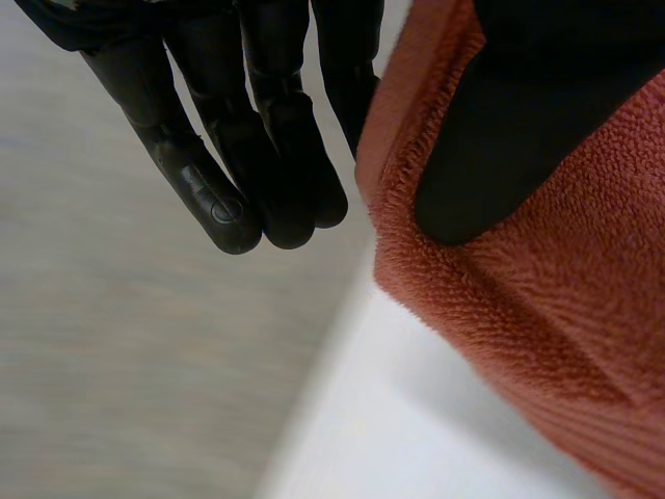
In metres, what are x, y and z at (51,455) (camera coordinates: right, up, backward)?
(-0.293, -0.211, -0.419)

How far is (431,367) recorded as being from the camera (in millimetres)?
346

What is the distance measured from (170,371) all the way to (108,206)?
19.4 centimetres

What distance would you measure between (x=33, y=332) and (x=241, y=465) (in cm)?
27.4

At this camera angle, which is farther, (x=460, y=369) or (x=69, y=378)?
(x=69, y=378)

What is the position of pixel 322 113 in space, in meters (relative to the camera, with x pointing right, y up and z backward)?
(-0.014, 0.176, -0.516)

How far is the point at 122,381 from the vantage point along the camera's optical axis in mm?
441

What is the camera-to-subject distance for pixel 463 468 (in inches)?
11.08

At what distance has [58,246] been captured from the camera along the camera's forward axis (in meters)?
0.415

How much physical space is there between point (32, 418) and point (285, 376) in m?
0.265

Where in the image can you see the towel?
[540, 312]

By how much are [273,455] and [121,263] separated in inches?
11.14

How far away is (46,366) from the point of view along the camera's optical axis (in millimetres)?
415

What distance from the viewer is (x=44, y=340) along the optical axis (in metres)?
0.413

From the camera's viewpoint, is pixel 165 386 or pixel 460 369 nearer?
pixel 460 369

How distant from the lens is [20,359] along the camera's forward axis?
40.7cm

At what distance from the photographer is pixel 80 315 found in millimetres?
424
